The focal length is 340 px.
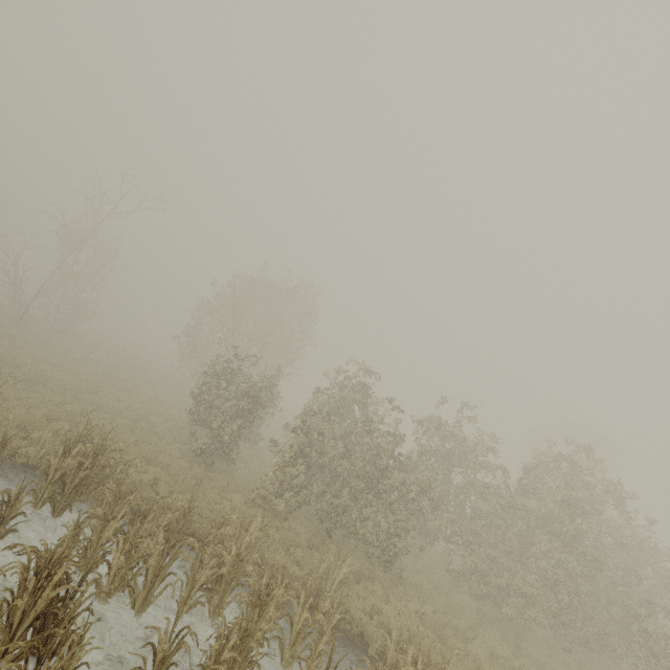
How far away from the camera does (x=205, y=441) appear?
44.0 feet

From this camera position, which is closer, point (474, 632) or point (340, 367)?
point (474, 632)

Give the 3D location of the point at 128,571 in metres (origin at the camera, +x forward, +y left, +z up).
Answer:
(6.46, 3.99, -4.55)

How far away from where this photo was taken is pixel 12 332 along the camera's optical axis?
70.1ft

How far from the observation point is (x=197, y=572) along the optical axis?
263 inches

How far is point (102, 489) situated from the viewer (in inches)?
325

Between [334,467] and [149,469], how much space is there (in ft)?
21.1

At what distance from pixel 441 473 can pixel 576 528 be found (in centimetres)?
492

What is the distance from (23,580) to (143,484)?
18.8 ft

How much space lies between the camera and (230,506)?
35.2 ft

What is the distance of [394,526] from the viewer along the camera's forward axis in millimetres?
11383

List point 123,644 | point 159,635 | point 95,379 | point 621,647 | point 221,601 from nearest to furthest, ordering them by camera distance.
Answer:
1. point 159,635
2. point 123,644
3. point 221,601
4. point 621,647
5. point 95,379

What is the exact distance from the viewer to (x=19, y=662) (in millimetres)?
4562

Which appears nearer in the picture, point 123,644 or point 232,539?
point 123,644

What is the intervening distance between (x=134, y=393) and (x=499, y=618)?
20.7 m

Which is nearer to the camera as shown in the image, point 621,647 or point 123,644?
point 123,644

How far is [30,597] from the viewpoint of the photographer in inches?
181

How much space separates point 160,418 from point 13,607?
13.6 meters

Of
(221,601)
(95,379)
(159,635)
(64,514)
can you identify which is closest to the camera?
(159,635)

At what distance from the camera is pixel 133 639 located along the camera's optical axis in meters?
5.89

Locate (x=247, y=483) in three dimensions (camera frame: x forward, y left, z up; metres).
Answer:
(14.10, 3.68, -6.24)

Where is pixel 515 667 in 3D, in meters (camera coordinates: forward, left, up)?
(9.43, -5.08, -9.36)
